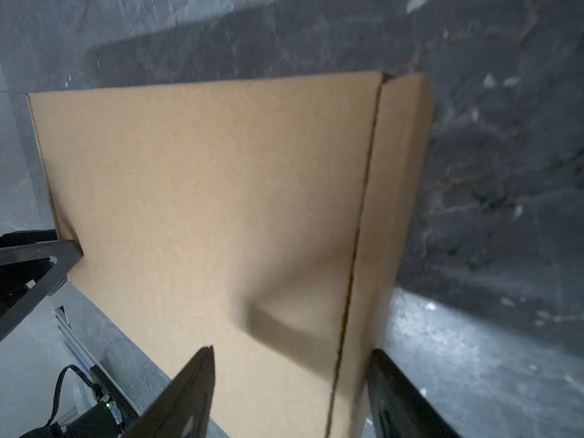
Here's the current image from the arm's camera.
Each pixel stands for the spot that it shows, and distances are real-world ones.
> Any idea how far the spot at pixel (17, 19) is from the spot at pixel (489, 62)?
Approximately 50.4 cm
> Any idea how far the spot at pixel (70, 273) is from the spot at pixel (544, 46)?
Approximately 34.6 cm
> Any idea how far the spot at pixel (502, 19) is from the spot at pixel (541, 183)?
Approximately 5.1 cm
> The spot at pixel (502, 19): less than 4 cm from camera? Write 1 for yes and 0 for no.
0
> the depth at the spot at pixel (489, 62)?
Approximately 8.4 cm
> Check if the spot at pixel (541, 183) is closer to camera than the spot at pixel (75, 177). Write 1 for yes and 0 for no.
1
> Compute the depth of the spot at pixel (17, 19) in camera coordinates.
Approximately 30.7 cm
> the spot at pixel (70, 273) vs the spot at pixel (544, 46), which is further away
The spot at pixel (70, 273)
